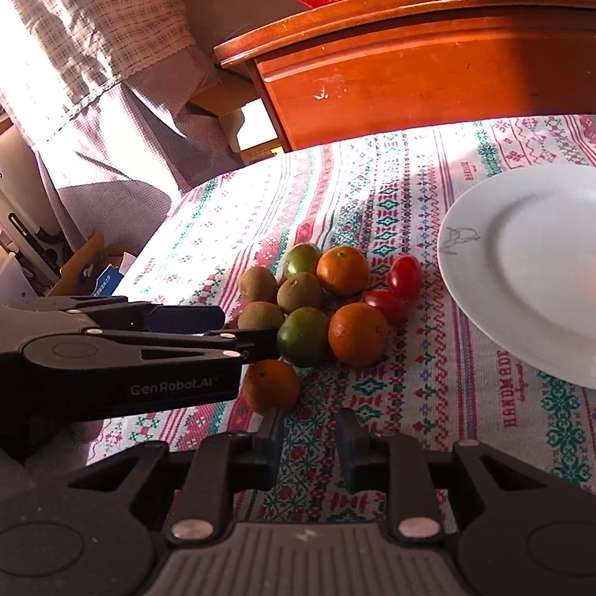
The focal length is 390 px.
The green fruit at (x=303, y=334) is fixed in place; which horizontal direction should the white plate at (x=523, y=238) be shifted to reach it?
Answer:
left
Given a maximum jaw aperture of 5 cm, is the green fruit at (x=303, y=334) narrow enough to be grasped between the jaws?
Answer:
yes
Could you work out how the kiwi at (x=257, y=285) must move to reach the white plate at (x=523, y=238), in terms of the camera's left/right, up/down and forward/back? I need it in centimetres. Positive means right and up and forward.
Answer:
+17.2, +2.9, -4.1
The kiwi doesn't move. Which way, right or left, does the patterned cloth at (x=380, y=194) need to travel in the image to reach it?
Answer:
left
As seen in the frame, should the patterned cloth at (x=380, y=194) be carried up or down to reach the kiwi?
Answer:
down
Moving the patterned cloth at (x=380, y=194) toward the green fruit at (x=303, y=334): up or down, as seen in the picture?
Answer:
down
